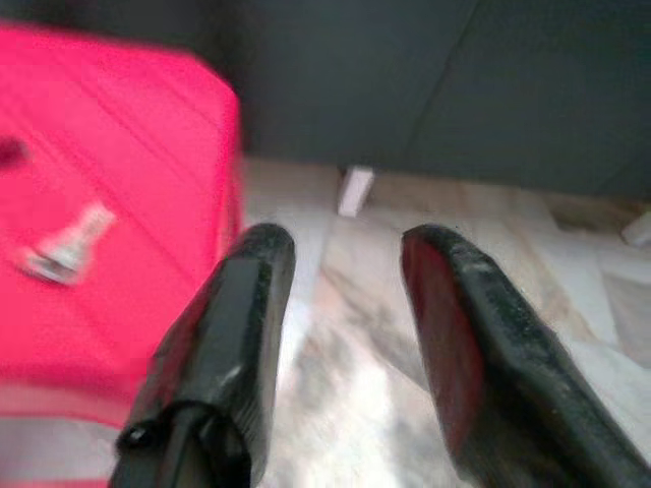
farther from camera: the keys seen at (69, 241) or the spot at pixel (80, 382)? keys seen at (69, 241)
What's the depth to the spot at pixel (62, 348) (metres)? 0.198
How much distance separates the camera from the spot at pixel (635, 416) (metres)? 0.779
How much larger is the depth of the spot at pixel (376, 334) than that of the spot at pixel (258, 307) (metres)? 0.687
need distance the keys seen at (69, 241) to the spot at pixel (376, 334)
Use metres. 0.600
